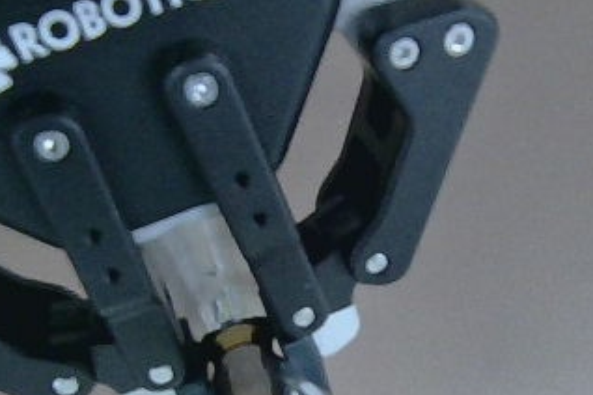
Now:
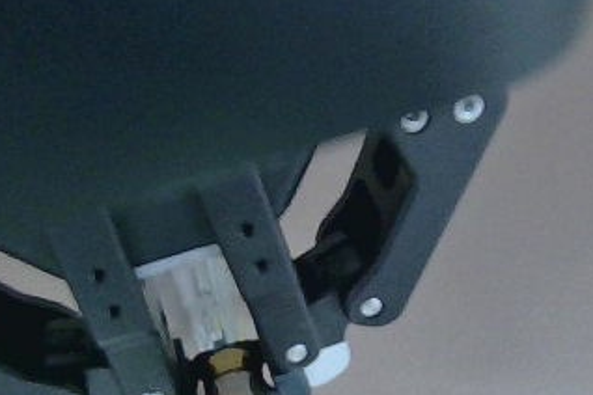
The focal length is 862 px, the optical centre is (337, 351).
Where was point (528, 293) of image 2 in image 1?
[526, 274]
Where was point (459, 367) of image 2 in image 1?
[463, 351]
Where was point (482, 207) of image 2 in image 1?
[474, 192]
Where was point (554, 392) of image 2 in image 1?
[560, 370]
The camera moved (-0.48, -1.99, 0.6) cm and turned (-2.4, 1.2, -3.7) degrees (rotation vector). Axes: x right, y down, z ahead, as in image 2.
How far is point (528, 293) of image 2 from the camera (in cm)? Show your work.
Match in image 1: (526, 274)
Lens distortion: small
Without the rotation = (526, 274) rotated by (2.4, -1.2, 3.7) degrees = (514, 250)
Parallax in y = 250 - 293 = -43 px
Pixels from centre = 250 - 351 = -101 px
Depth = (focal length × move down - pixels from centre × move ahead) / parallax = (862 × (-1.99) - (-101) × 0.6) / (-43) = (-1715.38 - (-60.6)) / (-43) = -1654.78 / (-43) = 38.5 cm
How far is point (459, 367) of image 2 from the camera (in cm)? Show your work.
Match in image 1: (463, 351)
Lens distortion: small
Without the rotation = (463, 351) rotated by (2.4, -1.2, 3.7) degrees = (446, 322)
Parallax in y = 322 - 367 = -45 px
Pixels from centre = 322 - 351 = -29 px
Depth = (focal length × move down - pixels from centre × move ahead) / parallax = (862 × (-1.99) - (-29) × 0.6) / (-45) = (-1715.38 - (-17.4)) / (-45) = -1697.98 / (-45) = 37.7 cm
